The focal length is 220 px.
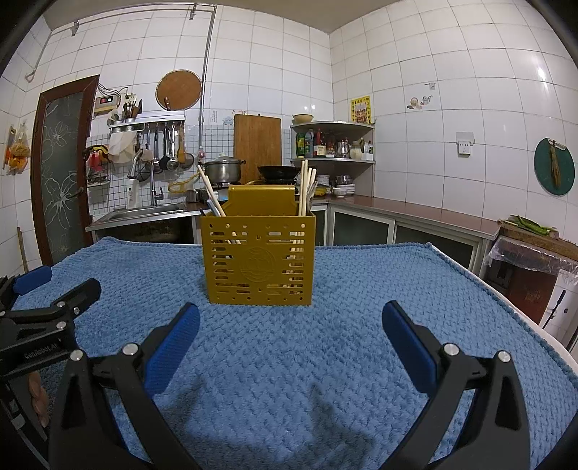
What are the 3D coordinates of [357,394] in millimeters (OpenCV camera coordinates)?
(63, 145, 162)

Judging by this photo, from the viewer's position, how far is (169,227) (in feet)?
3.649

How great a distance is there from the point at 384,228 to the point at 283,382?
3.700 ft

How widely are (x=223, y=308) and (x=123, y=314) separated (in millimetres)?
161

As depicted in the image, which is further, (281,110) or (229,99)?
(281,110)

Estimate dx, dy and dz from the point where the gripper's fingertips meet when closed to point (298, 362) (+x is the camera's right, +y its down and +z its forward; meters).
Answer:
(0.008, 0.094, 0.077)

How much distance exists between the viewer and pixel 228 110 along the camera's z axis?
1548 millimetres

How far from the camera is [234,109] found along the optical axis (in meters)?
1.570

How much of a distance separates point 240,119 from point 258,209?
1.592 meters

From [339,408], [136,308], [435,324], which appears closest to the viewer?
[339,408]

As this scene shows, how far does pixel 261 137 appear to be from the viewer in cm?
173.7

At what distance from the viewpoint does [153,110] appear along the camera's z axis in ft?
4.040

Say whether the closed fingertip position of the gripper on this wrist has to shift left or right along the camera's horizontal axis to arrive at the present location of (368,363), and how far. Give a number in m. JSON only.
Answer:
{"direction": "right", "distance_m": 0.082}

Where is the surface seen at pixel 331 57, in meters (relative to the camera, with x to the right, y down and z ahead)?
(0.476, -2.041, 1.884)

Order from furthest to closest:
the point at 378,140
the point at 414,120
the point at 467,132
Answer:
the point at 378,140 → the point at 414,120 → the point at 467,132

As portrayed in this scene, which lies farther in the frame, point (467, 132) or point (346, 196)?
point (346, 196)

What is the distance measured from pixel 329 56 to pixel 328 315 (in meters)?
2.713

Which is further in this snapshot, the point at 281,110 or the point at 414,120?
the point at 281,110

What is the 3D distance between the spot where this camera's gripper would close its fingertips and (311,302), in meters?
0.205

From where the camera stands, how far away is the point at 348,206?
137.8 centimetres

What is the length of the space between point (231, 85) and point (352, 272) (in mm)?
1812

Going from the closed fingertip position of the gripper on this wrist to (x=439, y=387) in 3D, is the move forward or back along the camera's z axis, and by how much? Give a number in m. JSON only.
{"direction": "back", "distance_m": 0.086}

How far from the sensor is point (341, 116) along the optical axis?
1.998 metres

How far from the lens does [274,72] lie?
1.645 metres

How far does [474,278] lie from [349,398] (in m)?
0.392

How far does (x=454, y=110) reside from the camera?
40.89 inches

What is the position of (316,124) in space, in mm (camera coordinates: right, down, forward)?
(226, -956, 1702)
